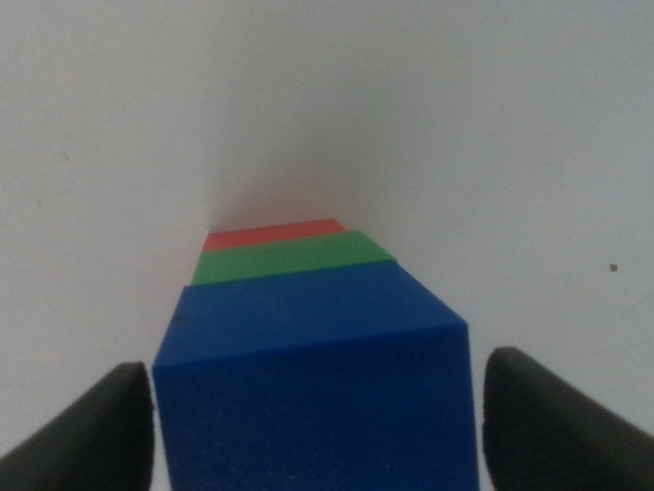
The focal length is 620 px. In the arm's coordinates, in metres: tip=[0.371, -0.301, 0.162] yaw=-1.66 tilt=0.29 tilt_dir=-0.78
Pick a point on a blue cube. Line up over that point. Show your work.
Blue cube: pixel (314, 382)
Going straight down, the gripper lands at: (318, 392)
Error right in the image: about -0.001 m
Error up in the image: about 0.002 m
Image right, in the arm's axes = (cos(yaw), sin(yaw)) = (cos(-1.66), sin(-1.66)) = (-0.089, -0.996)
Image up, in the arm's axes = (-sin(yaw), cos(yaw)) = (0.996, -0.089)
Move = error right * image right + error up * image up = -0.001 * (-0.089, -0.996) + 0.002 * (0.996, -0.089) = (0.002, 0.001) m
Target = tip + move = (0.371, -0.301) + (0.002, 0.001) = (0.373, -0.300) m
Distance to move = sqrt(0.002^2 + 0.001^2) = 0.002 m
Already lined up (within 0.02 m)? 0.002 < 0.02, so yes
